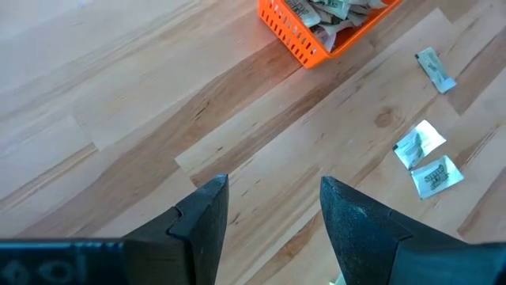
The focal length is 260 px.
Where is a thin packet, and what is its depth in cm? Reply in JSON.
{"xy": [436, 176], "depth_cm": 30.7}
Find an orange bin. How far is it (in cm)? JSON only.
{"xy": [277, 14], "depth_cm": 26.2}
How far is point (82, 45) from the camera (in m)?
0.25
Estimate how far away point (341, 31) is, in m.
0.29
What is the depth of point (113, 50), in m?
0.25
